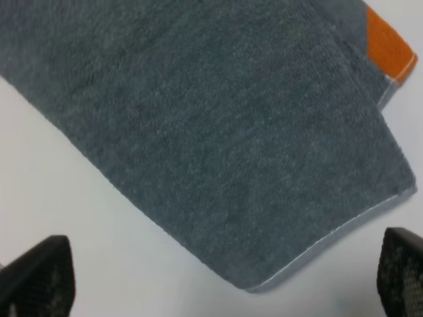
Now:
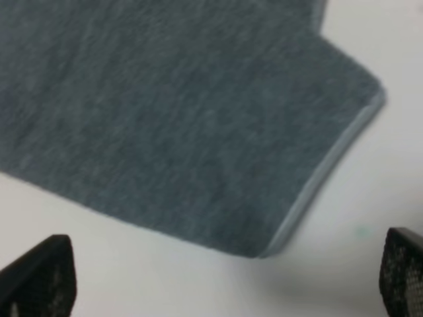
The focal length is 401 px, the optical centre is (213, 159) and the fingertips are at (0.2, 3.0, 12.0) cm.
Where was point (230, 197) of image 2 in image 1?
[245, 224]
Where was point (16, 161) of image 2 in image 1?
[63, 107]
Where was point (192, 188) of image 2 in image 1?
[213, 201]
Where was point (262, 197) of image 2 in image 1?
[272, 236]
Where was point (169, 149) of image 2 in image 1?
[208, 157]
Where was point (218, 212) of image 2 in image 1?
[227, 233]
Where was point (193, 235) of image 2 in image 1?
[195, 245]
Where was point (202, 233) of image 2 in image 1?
[205, 246]
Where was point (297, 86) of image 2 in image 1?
[343, 151]
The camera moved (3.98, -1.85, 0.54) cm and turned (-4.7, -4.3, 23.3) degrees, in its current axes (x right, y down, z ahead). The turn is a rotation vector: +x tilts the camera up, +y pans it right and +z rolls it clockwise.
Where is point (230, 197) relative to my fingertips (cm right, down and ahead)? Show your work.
Same point in image 1: (245, 224)
Lens distortion: small
With the camera's turn undone = (245, 224) rotated by (4.7, 4.3, -23.3) degrees = (291, 168)
Disparity in x = 291 − 230 = 61 px
Pixels from centre = 291 − 213 = 78 px
Depth = (focal length × move right − pixels from centre × move ahead) ÷ disparity = (401 × 3.98 − 78 × 0.54) ÷ 61 = (1595.98 − 42.12) ÷ 61 = 1553.86 ÷ 61 = 25.5 cm
Right of the camera = (x − centre x) × depth ÷ focal length = (230 − 213) × 25.5 ÷ 401 = 1.1 cm
Down from the camera = (y − centre y) × depth ÷ focal length = (197 − 159) × 25.5 ÷ 401 = 2.4 cm
Offset = (right, down, depth) − fingertips = (1.1, 2.4, 25.5) − (0.2, 3.0, 12.0) = (0.9, -0.6, 13.5) cm
If I closed now, would that point be between the fingertips? no
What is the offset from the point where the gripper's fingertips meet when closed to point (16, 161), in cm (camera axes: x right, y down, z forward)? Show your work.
Same point in image 1: (63, 107)
Lens distortion: small
With the camera's turn undone = (63, 107) rotated by (4.7, 4.3, -23.3) degrees = (80, 133)
Disparity in x = 80 − 16 = 64 px
Pixels from centre = 80 − 213 = -133 px
Depth = (focal length × move right − pixels from centre × move ahead) ÷ disparity = (401 × 3.98 − (-133) × 0.54) ÷ 64 = (1595.98 − (-71.82)) ÷ 64 = 1667.8 ÷ 64 = 26.1 cm
Right of the camera ≈ -12.6 cm
Down from the camera ≈ 0.2 cm
Offset = (right, down, depth) − fingertips = (-12.6, 0.2, 26.1) − (0.2, 3.0, 12.0) = (-12.8, -2.8, 14.1) cm
If I closed now, would that point be between the fingertips? no
